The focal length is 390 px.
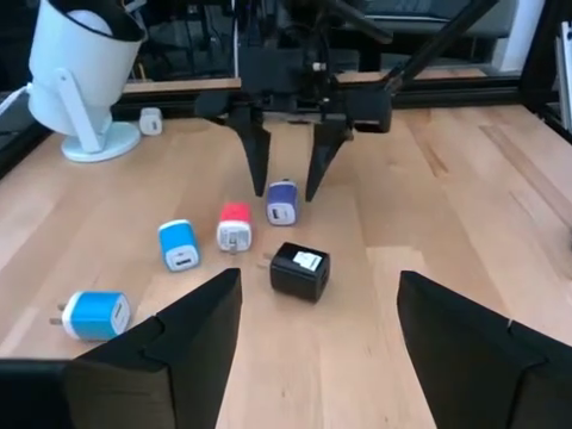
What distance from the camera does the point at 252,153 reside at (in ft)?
1.221

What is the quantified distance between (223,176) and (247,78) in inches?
6.33

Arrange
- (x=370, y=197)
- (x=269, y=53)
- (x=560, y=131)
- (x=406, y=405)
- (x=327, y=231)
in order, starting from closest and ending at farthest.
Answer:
(x=406, y=405), (x=269, y=53), (x=327, y=231), (x=370, y=197), (x=560, y=131)

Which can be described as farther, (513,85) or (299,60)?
(513,85)

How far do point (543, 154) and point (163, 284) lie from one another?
1.504ft

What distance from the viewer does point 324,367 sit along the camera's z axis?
0.258m

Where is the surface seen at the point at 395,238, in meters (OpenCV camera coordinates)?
(0.100, 0.023, 0.357)

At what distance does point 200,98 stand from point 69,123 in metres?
0.202

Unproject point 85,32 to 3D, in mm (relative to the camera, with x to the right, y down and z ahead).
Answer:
(-213, -193, 405)

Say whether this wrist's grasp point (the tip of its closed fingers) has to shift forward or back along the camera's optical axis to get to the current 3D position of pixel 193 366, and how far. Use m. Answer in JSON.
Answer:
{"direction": "back", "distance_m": 0.043}

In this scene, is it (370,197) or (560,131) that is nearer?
(370,197)

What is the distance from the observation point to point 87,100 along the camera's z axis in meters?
0.460

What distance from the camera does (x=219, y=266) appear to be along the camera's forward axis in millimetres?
338

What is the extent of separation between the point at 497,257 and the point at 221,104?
0.937 ft

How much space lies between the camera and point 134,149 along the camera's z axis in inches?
20.64

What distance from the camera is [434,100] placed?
1.928 ft

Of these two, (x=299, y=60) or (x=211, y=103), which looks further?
(x=211, y=103)

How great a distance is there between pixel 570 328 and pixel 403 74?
0.414 m

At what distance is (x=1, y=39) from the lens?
1.779 m

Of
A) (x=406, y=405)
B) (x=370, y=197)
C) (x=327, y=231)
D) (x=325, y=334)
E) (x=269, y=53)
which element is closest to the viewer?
(x=406, y=405)

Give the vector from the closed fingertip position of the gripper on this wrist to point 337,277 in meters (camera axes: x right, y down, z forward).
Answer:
(0.034, 0.032, 0.212)

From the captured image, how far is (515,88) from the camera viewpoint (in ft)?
1.936

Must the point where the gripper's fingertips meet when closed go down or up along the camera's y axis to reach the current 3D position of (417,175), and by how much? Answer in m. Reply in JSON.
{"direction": "up", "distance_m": 0.064}

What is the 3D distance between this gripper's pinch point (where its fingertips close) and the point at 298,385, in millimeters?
165

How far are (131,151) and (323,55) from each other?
31.8 centimetres

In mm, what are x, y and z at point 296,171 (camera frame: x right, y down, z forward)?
(12, -52, 462)

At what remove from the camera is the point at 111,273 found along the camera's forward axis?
1.107 feet
